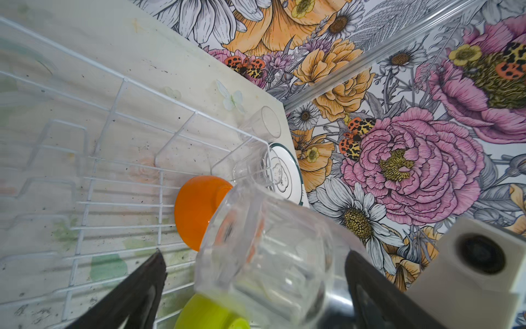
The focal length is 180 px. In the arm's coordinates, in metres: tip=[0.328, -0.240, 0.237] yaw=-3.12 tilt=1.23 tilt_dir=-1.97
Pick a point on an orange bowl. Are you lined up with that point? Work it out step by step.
Orange bowl: pixel (196, 210)
Spot straight below the gripper: (109, 279)
Error right in the image ≈ 0.060 m
Error up in the image ≈ 0.077 m
Image right, in the arm's axes = (cos(yaw), sin(yaw)) = (cos(-3.12), sin(-3.12)) = (-1.000, -0.022)
Image up, in the arm's axes = (-sin(yaw), cos(yaw)) = (0.022, -1.000)
Move = error right · image right + error up · image up = 0.060 · (-1.000, -0.022) + 0.077 · (0.022, -1.000) = (-0.058, -0.078) m
Target = tip + move = (0.328, -0.240) + (-0.058, -0.078) = (0.270, -0.318) m
Distance to move = √((-0.058)² + (-0.078)²) = 0.097 m
Lined up (within 0.02 m)? 0.097 ≥ 0.02, so no
